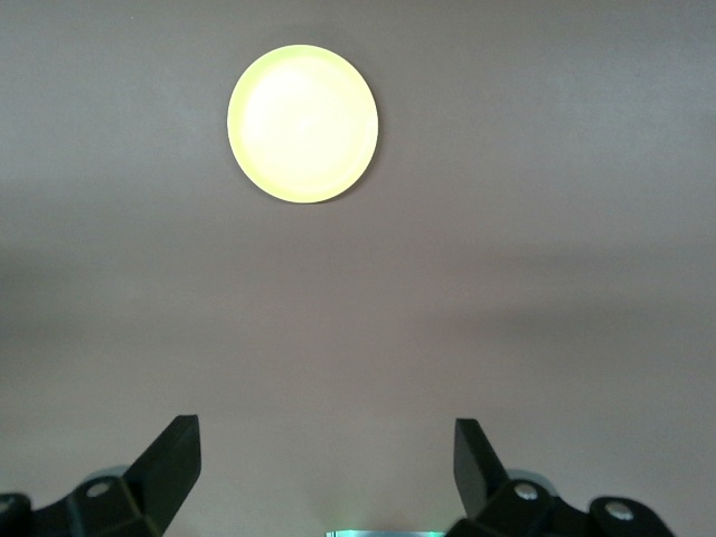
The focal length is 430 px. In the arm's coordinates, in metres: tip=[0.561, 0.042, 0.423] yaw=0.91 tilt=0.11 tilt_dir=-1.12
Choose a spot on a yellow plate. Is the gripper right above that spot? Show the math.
Yellow plate: pixel (302, 123)
Going straight down, the gripper lands at: (365, 246)
Error right in the picture ≈ -0.077 m
Error up in the picture ≈ 0.157 m
Picture right, in the arm's axes = (cos(yaw), sin(yaw)) = (cos(0.91), sin(0.91)) = (0.614, 0.790)
Picture up, in the arm's axes = (-sin(yaw), cos(yaw)) = (-0.790, 0.614)
Move = error right × picture right + error up × picture up = -0.077 × (0.614, 0.790) + 0.157 × (-0.790, 0.614) = (-0.171, 0.036) m
New position = tip + move = (0.561, 0.042) + (-0.171, 0.036) = (0.390, 0.078) m
Distance to move = √((-0.171)² + 0.036²) = 0.175 m
Lined up (within 0.02 m)? 0.175 ≥ 0.02, so no
